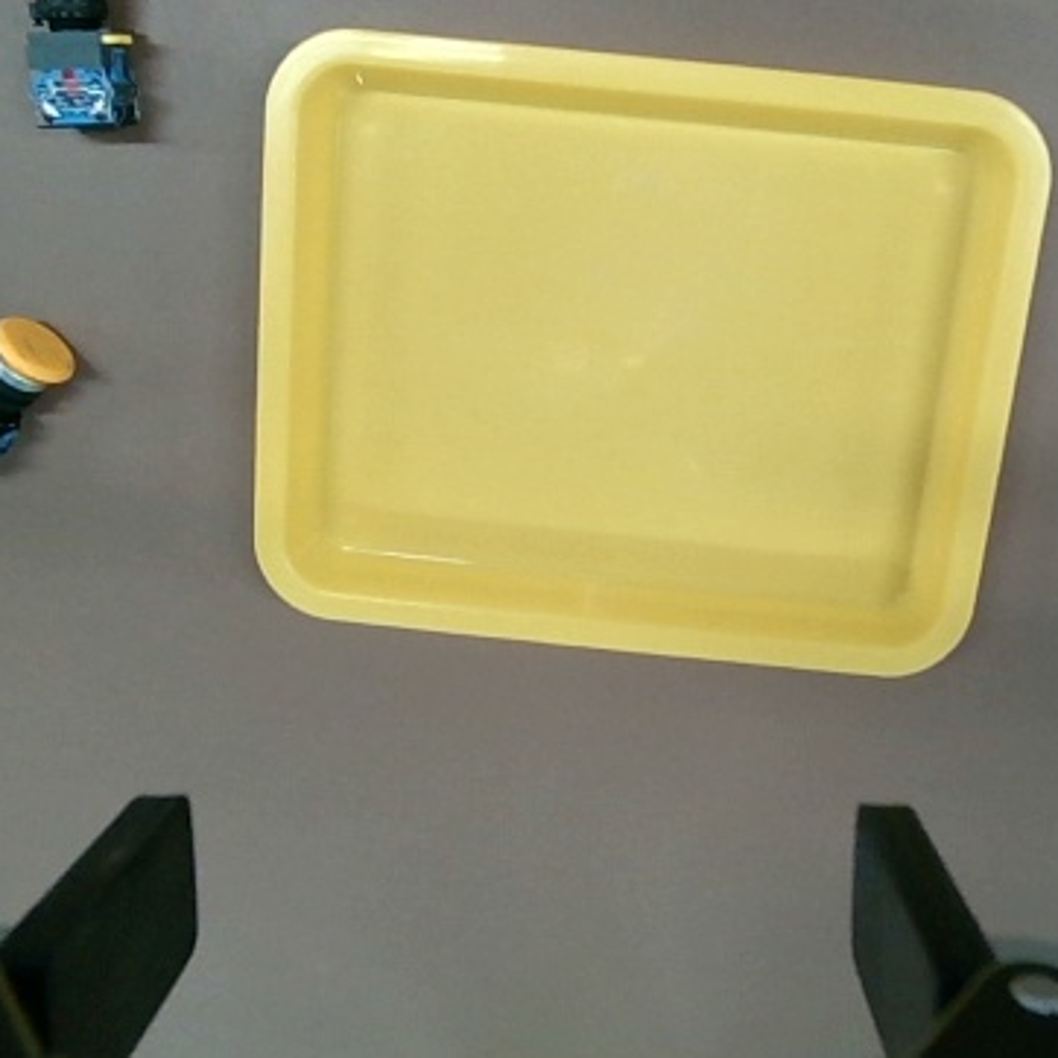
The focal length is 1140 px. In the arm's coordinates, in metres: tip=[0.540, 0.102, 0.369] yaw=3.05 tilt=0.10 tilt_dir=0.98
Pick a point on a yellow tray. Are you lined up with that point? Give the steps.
Yellow tray: pixel (641, 343)
Spot straight below the gripper: (617, 390)
Gap right in the picture: about 0.011 m
Gap up in the picture: about 0.022 m
Picture right, in the arm's axes = (cos(yaw), sin(yaw)) = (cos(3.05), sin(3.05)) = (-0.996, 0.091)
Picture up, in the arm's axes = (-sin(yaw), cos(yaw)) = (-0.091, -0.996)
Move = gap right * picture right + gap up * picture up = 0.011 * (-0.996, 0.091) + 0.022 * (-0.091, -0.996) = (-0.013, -0.021) m
New position = tip + move = (0.540, 0.102) + (-0.013, -0.021) = (0.527, 0.081) m
Length of the move = sqrt((-0.013)^2 + (-0.021)^2) = 0.025 m
Lined up (within 0.02 m)? 0.025 >= 0.02, so no
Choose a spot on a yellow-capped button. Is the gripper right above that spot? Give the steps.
Yellow-capped button: pixel (24, 343)
Spot straight below the gripper: (617, 390)
Gap right in the picture: about -0.269 m
Gap up in the picture: about 0.028 m
Picture right, in the arm's axes = (cos(yaw), sin(yaw)) = (cos(3.05), sin(3.05)) = (-0.996, 0.091)
Picture up, in the arm's axes = (-sin(yaw), cos(yaw)) = (-0.091, -0.996)
Move = gap right * picture right + gap up * picture up = -0.269 * (-0.996, 0.091) + 0.028 * (-0.091, -0.996) = (0.265, -0.052) m
New position = tip + move = (0.540, 0.102) + (0.265, -0.052) = (0.805, 0.050) m
Length of the move = sqrt(0.265^2 + (-0.052)^2) = 0.270 m
Lined up (within 0.02 m)? 0.270 >= 0.02, so no
